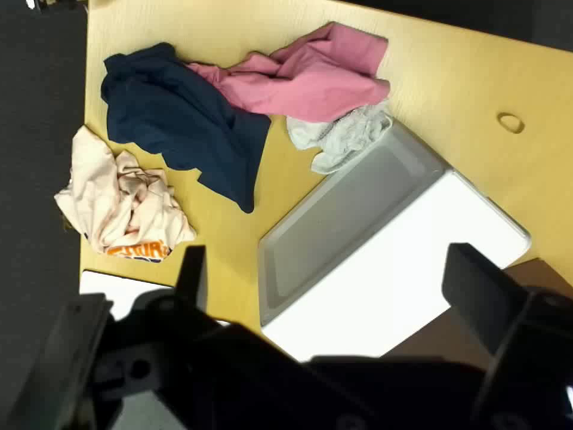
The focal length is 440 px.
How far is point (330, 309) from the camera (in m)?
0.62
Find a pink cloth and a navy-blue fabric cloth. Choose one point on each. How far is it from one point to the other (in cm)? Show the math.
Pink cloth: at (310, 82), depth ≈ 67.8 cm
Navy-blue fabric cloth: at (171, 114), depth ≈ 67.6 cm
Gap across the image ≈ 22.0 cm
Depth gap = 67.8 - 67.6 = 0.2 cm
Total distance = sqrt(gap across the image^2 + depth gap^2) = sqrt(22.0^2 + 0.2^2) = 22.0 cm
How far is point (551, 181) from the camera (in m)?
0.82
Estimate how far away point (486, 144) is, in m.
0.79
